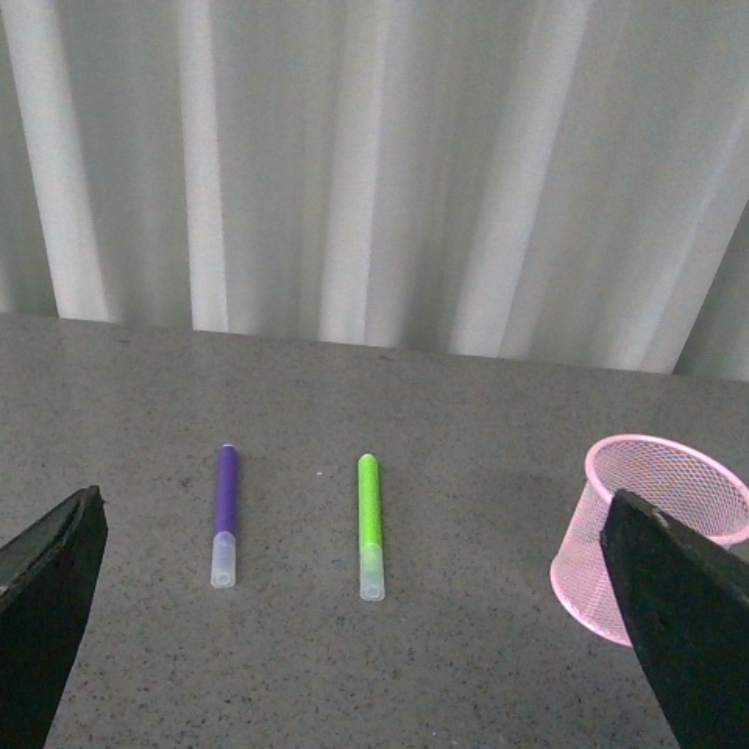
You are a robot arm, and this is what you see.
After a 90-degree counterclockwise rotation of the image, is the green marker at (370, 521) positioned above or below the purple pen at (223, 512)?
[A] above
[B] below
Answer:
[A] above
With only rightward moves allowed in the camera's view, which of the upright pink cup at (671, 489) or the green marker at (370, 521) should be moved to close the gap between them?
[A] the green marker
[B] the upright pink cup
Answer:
[A] the green marker
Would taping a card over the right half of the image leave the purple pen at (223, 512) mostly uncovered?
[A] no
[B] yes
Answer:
[B] yes
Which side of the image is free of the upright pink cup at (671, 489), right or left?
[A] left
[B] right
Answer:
[A] left
